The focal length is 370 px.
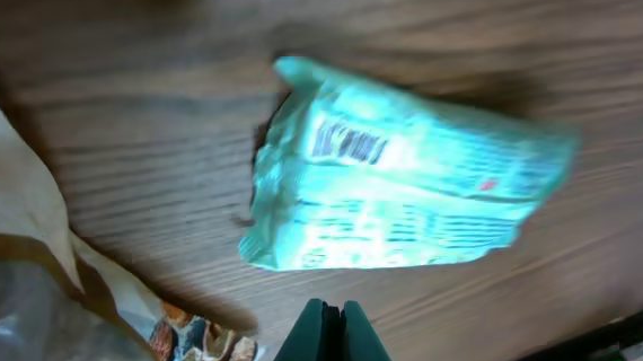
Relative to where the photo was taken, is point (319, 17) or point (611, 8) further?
point (611, 8)

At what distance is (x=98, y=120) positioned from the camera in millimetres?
105

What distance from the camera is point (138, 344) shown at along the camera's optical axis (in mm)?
130

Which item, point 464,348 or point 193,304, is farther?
point 464,348

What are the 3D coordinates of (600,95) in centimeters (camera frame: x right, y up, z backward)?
(12.9, 3.9, -16.4)

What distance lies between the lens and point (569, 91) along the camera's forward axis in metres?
0.156

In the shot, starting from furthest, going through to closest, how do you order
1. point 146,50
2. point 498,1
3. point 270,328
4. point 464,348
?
point 464,348, point 270,328, point 498,1, point 146,50

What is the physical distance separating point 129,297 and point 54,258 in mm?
35

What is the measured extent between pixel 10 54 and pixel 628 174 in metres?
0.293

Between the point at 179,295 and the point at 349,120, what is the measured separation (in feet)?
0.360

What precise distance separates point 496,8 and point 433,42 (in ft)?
0.079

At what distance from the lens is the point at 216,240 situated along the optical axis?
0.148m

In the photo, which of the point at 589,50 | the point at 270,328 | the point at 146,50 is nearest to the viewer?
the point at 146,50

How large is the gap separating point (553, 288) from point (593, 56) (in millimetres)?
213

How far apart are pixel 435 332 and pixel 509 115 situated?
185 mm

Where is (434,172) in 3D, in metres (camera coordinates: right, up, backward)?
(0.039, 0.003, -0.126)

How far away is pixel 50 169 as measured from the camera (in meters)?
0.110

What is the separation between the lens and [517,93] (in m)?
0.148

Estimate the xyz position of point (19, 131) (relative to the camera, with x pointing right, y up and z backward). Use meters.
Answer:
(-0.082, 0.013, -0.101)

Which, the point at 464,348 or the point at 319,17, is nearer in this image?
the point at 319,17

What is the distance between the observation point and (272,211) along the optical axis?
0.432ft

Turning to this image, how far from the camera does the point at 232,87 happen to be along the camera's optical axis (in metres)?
0.111

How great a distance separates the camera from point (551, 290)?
292mm
